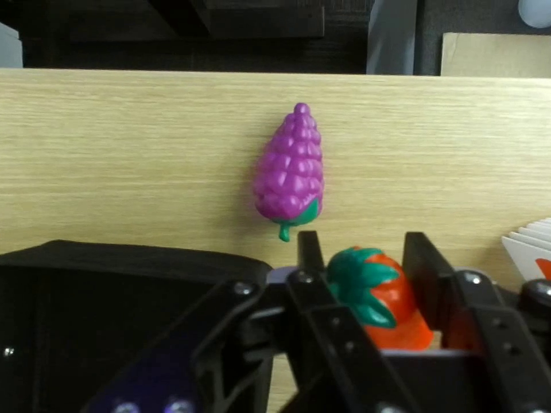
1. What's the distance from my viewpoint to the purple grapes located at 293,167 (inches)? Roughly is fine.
10 inches.
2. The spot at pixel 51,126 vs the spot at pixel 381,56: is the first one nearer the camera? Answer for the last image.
Yes.
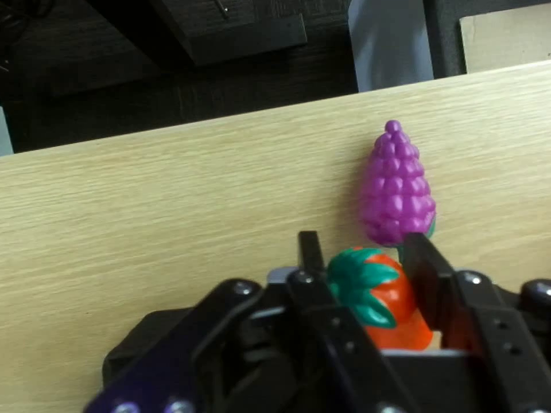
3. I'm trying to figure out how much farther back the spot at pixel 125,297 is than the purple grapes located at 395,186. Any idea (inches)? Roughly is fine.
2 inches.
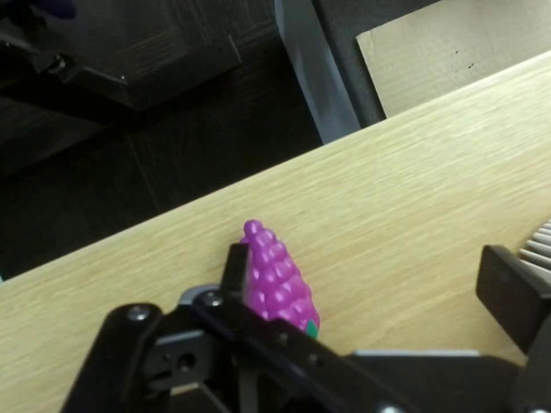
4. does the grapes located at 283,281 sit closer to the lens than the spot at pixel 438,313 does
Yes.
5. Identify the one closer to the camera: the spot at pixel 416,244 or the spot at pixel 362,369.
The spot at pixel 362,369.
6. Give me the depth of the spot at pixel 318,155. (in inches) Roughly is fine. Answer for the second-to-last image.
11 inches.
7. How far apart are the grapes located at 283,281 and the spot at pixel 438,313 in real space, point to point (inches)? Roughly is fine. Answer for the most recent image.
4 inches.
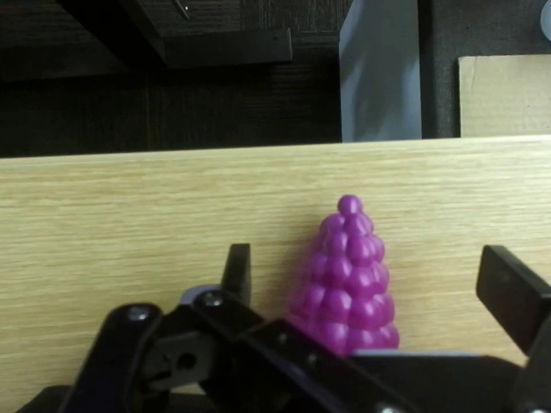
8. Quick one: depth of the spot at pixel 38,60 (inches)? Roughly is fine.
37 inches.
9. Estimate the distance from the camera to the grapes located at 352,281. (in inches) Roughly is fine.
6 inches.
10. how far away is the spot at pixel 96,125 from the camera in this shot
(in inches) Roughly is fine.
39 inches.
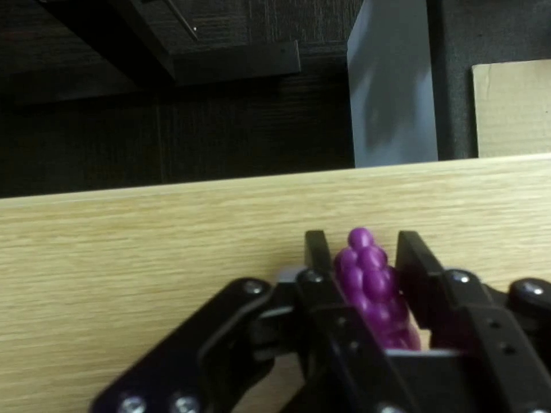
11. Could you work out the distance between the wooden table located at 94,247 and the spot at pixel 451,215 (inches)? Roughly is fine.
6 inches.
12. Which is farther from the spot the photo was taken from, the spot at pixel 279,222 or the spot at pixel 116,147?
The spot at pixel 116,147.
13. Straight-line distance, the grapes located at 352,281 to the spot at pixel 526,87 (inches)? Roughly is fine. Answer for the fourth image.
14 inches.
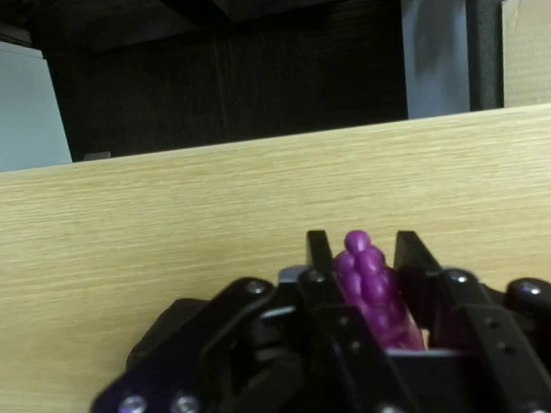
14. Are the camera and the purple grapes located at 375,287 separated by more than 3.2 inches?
Yes.
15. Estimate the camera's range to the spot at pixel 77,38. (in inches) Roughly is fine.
43 inches.
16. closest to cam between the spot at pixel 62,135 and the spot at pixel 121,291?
The spot at pixel 121,291.
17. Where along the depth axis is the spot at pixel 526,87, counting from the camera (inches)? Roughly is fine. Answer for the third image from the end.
16 inches.
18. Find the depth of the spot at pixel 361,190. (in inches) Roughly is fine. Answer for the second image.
10 inches.
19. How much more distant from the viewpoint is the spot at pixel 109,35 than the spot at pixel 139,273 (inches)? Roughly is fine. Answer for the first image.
32 inches.
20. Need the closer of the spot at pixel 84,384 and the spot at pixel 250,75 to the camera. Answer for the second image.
The spot at pixel 84,384.
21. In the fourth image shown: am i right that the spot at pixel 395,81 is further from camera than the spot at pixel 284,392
Yes.
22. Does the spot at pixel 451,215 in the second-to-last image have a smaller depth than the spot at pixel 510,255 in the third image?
No.
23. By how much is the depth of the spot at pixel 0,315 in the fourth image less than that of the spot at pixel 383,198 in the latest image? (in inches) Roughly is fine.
3 inches.
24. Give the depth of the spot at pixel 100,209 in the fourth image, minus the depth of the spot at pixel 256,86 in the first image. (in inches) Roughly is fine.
-4 inches.
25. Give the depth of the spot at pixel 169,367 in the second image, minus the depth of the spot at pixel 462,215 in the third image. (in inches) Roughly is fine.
-7 inches.
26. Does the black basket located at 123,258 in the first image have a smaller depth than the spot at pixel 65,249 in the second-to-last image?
No.
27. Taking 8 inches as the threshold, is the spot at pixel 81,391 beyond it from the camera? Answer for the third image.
No.
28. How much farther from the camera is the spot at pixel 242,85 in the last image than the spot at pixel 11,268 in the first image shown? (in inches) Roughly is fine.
31 inches.
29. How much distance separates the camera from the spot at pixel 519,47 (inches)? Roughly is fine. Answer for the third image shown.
18 inches.
